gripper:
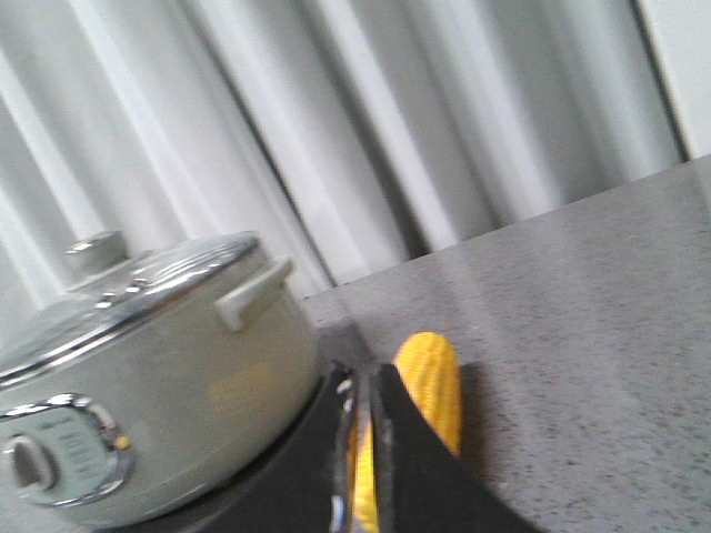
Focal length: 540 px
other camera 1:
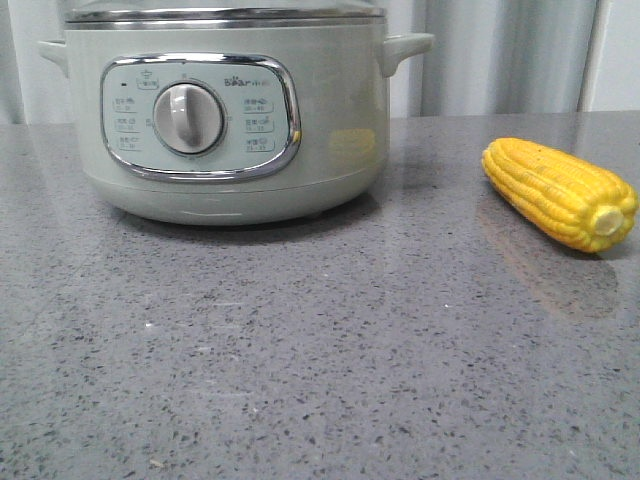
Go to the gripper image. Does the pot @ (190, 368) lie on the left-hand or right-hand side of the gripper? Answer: left
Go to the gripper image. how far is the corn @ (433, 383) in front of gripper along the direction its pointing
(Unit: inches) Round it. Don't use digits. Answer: seven inches
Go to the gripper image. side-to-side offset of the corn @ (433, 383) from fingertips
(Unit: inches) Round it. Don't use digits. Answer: two inches right
